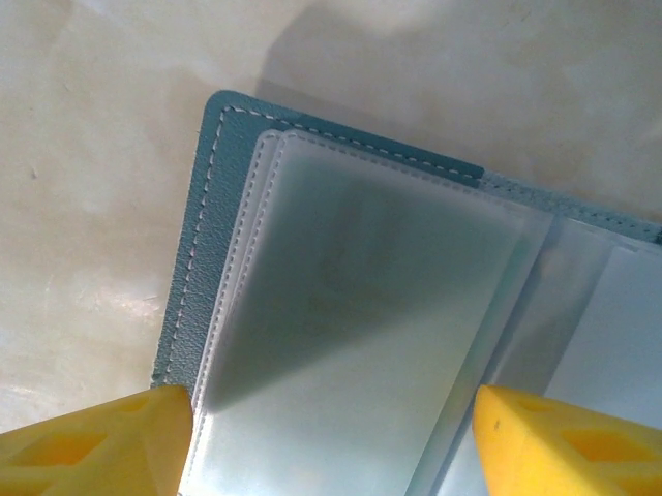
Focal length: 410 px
Looking through the camera, pixel 310,409 is about 9.5cm away.
Taking depth into account, pixel 17,19 and pixel 571,434 are 13.5cm apart.
The camera is separated from pixel 111,194 by 9.3cm.
Pixel 571,434 appears at a camera distance of 7.0cm.
From pixel 310,409 to pixel 111,194 it is 6.8cm.
Measured from the camera, pixel 17,19 is 8.5cm away.
From the lens, pixel 299,160 is about 8.3cm away.
